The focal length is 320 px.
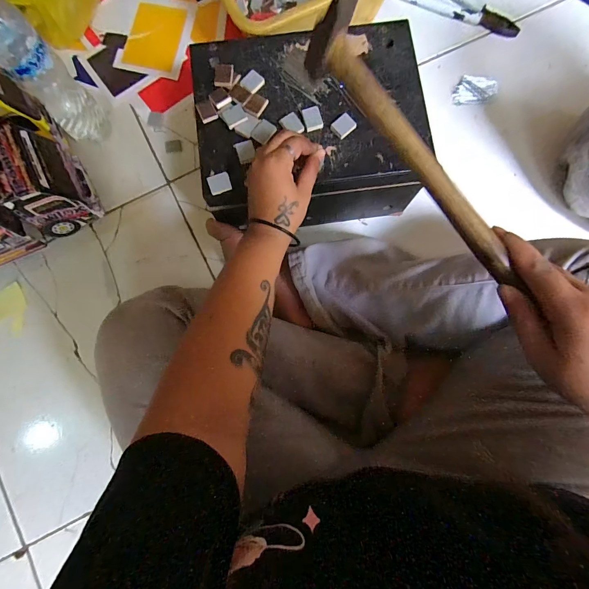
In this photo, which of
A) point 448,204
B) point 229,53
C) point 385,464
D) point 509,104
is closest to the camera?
point 448,204

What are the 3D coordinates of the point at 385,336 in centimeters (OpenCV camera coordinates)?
(11.8, 5.5, 41.6)

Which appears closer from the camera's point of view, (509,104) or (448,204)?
(448,204)

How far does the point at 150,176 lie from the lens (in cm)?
52.1

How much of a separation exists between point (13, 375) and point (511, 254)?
2.134 ft

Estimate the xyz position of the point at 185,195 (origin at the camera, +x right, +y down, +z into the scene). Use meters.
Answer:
(-0.176, -0.160, 0.520)

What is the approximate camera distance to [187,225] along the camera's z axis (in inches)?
20.23

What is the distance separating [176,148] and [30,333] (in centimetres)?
37.0

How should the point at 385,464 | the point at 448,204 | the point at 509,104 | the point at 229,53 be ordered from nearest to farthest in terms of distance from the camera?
the point at 448,204
the point at 385,464
the point at 229,53
the point at 509,104

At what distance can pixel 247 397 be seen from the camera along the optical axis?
26.2cm

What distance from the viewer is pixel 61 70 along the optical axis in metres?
0.44

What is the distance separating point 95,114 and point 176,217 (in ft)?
0.63

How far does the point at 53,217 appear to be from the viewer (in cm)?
44.5

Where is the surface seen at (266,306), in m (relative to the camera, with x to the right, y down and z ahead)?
(-0.026, 0.011, 0.300)

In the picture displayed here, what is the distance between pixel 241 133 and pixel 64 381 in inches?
18.35

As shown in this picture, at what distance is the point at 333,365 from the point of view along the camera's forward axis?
1.336 ft

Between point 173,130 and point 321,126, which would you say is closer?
point 321,126

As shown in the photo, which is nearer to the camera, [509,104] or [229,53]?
[229,53]

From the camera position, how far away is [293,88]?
39.2 cm

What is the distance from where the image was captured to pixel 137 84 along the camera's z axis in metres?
0.55

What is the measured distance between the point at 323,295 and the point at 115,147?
420 mm

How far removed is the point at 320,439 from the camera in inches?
14.91

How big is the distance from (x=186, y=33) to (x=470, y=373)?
0.69m
